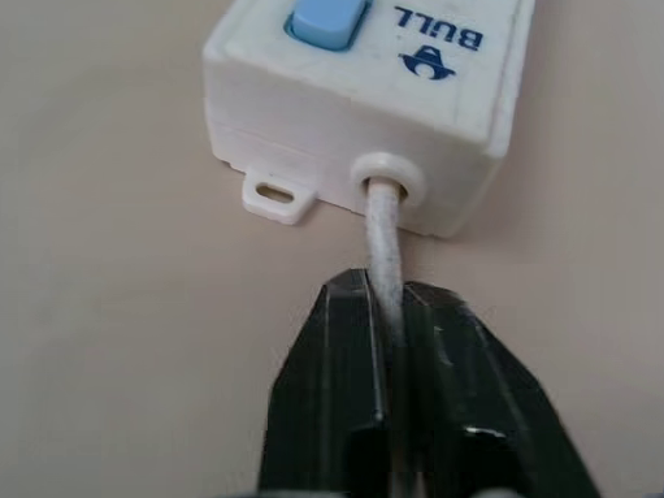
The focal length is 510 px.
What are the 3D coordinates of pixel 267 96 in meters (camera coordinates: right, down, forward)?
(-0.013, -0.031, 0.103)

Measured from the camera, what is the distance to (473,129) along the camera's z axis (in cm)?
9.7

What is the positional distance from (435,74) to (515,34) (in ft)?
0.096

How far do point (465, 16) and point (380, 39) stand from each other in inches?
0.94

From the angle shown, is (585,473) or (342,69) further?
(342,69)

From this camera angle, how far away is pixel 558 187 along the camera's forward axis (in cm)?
13.9

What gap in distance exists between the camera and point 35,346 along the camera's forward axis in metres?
0.102

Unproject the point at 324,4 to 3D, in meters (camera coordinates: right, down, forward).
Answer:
(-0.002, -0.049, 0.102)

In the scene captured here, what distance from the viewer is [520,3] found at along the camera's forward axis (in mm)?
122

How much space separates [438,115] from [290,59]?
31mm

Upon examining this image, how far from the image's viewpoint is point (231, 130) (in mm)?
112

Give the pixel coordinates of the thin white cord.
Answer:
(386, 237)

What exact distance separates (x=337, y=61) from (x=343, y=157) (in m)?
0.020

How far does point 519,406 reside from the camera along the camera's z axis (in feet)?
0.213

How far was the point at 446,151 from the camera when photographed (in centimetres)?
10.0

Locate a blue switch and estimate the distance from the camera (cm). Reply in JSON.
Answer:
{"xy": [328, 5], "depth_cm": 10.2}

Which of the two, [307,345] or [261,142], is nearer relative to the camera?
[307,345]

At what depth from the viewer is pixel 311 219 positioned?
4.90 inches

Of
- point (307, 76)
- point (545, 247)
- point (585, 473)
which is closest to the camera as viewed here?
point (585, 473)
